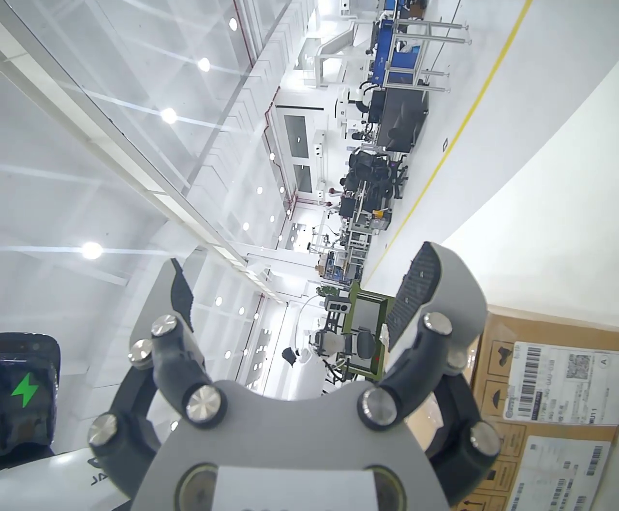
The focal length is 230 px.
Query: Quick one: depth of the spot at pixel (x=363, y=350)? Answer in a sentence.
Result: The distance between the lens and the spot at pixel (x=363, y=350) is 0.52 metres.
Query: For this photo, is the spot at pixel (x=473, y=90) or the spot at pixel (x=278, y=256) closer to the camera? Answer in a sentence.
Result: In the comparison between the spot at pixel (x=473, y=90) and the spot at pixel (x=278, y=256), the closer to the camera is the spot at pixel (x=473, y=90).
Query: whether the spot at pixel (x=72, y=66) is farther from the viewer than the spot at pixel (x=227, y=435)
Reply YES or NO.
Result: YES.
